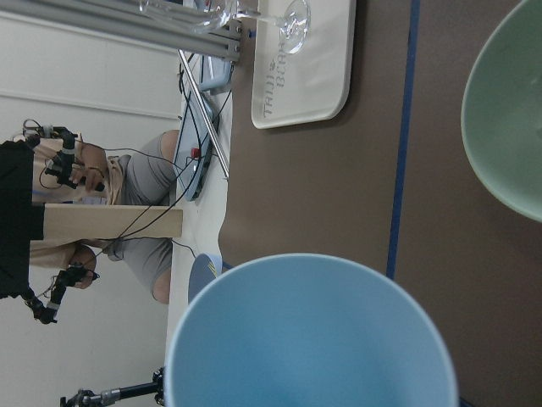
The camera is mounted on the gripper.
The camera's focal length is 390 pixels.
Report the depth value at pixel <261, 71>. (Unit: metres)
0.598m or so.
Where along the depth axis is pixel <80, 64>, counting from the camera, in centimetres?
I'd say 227.0cm.
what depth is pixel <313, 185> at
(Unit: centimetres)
That's 48.4cm.
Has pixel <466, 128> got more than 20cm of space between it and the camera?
yes
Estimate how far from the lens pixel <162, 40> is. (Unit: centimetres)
It's about 61.8cm away.
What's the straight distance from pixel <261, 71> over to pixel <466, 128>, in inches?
Best guess: 16.0in.
